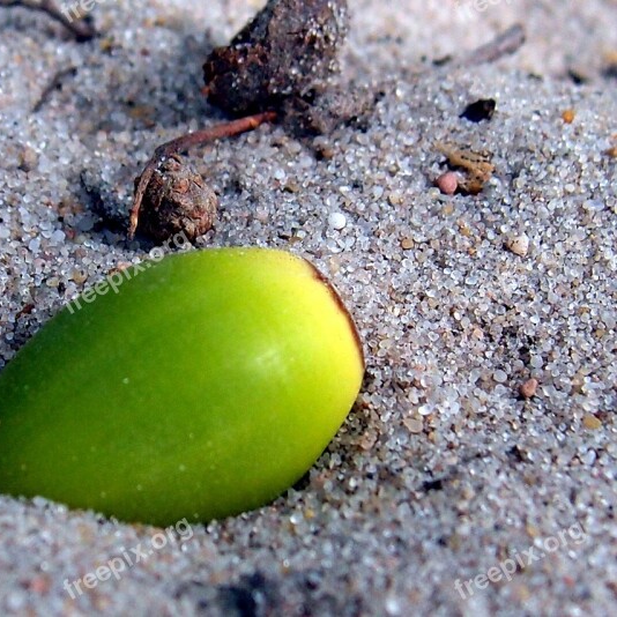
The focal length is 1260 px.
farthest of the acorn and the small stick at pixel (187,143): the small stick
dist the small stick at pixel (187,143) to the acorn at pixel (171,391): 0.026 m
